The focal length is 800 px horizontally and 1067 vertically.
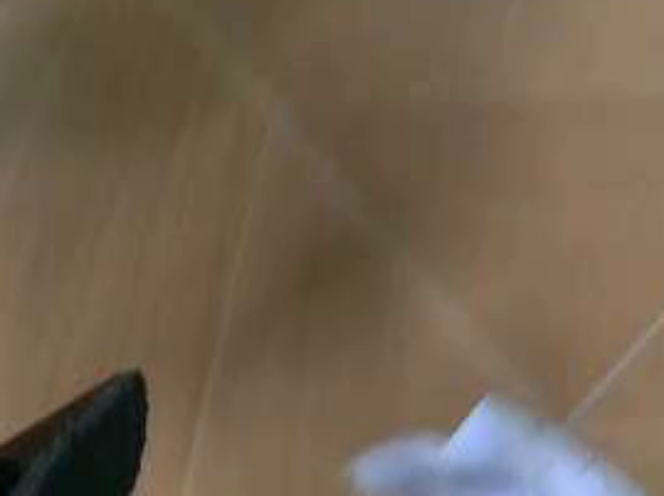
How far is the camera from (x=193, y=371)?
0.361 m

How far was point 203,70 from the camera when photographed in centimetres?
47.1

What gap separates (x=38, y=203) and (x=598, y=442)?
306 millimetres

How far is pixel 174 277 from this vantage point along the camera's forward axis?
39.4 centimetres

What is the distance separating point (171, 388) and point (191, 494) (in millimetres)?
43

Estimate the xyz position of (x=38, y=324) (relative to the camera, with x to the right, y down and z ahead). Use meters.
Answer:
(-0.141, 0.029, 0.401)

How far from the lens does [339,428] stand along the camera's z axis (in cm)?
33.0

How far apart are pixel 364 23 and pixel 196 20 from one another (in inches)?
4.13

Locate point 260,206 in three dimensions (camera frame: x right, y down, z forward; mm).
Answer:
(-34, -14, 404)

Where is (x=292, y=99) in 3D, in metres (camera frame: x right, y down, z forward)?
(-0.020, -0.058, 0.440)

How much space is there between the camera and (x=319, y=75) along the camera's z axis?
445 mm

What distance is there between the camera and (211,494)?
327mm

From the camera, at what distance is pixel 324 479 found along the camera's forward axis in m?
0.319

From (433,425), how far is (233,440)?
8.5 centimetres

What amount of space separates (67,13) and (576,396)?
0.376 metres

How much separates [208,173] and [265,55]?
70mm

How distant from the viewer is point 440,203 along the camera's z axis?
0.379 meters

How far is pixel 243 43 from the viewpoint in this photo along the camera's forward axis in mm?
476
